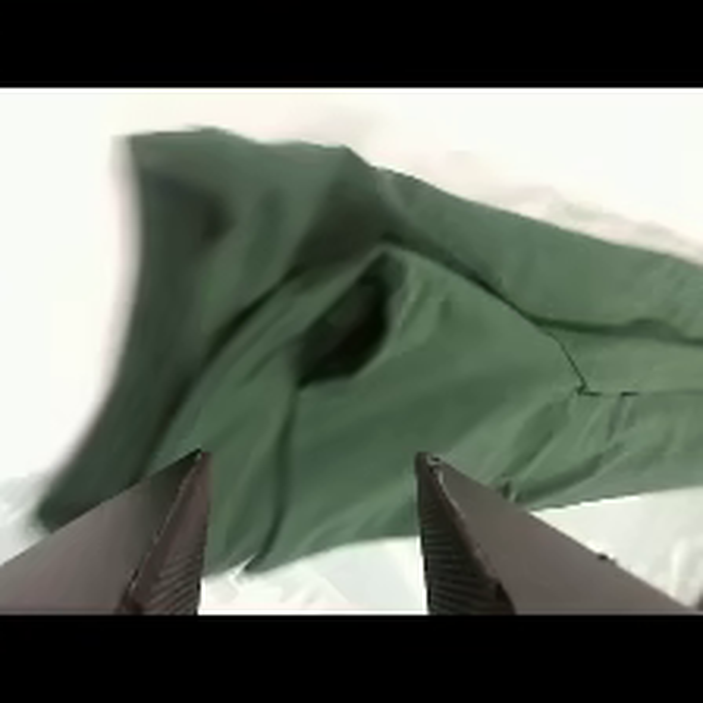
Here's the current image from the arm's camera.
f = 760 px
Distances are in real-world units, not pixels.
| the point at (76, 453) / the point at (378, 547) distance | 0.196 m |
| Euclidean distance the point at (331, 538) to the point at (491, 164) | 0.189 m |
| measured depth of the point at (638, 362) | 0.455 m |
| far object the point at (76, 453) vs the point at (331, 538) | the point at (331, 538) |
